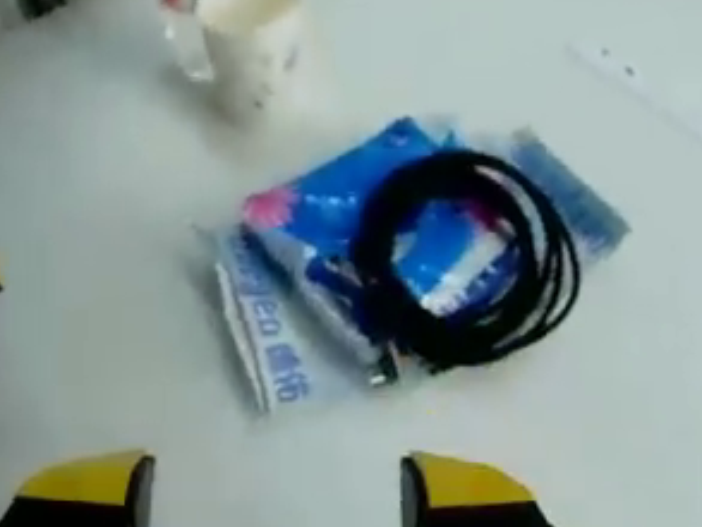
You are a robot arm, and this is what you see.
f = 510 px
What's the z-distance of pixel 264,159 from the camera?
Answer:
31.2 cm
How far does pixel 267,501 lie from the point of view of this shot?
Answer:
19.7 cm
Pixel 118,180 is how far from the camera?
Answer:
29.8 cm
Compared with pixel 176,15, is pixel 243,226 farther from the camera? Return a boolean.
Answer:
False
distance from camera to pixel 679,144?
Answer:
33.8 cm
